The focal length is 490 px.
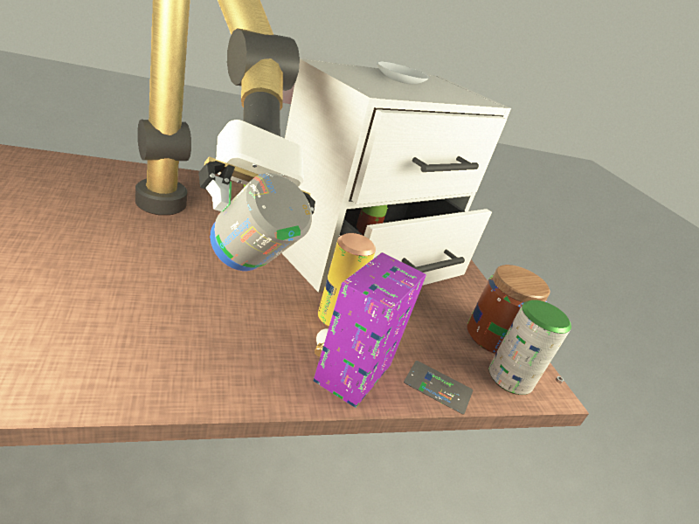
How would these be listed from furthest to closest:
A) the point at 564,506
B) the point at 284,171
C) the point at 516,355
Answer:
the point at 564,506 → the point at 516,355 → the point at 284,171

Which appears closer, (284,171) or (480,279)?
(284,171)

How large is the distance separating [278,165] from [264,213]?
0.092 meters

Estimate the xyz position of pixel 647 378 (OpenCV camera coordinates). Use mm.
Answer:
(1504, 588, 2456)

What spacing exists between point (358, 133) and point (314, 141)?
9.9 centimetres

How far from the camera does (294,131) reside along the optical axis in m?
0.749

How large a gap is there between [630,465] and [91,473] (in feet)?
6.314

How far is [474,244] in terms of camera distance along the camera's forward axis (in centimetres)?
86.2

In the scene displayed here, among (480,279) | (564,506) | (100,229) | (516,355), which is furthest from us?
(564,506)

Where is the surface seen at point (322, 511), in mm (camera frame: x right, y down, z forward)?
(-79, 743, 1452)

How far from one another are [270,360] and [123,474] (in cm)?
107.1

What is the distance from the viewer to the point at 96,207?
2.663 ft

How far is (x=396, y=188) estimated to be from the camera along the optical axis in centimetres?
71.8

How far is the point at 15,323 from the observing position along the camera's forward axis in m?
0.565

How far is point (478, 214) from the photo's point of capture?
0.812 m

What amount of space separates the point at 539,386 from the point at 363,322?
33.2 cm

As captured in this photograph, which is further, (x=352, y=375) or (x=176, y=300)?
(x=176, y=300)

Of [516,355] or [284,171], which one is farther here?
[516,355]

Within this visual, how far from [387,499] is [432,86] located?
1276 mm

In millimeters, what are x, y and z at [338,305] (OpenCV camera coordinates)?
(-12, 48, 539)

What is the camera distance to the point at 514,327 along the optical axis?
2.139 ft

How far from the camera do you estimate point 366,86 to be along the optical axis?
66.6 centimetres

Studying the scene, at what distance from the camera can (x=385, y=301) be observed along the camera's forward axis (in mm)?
515
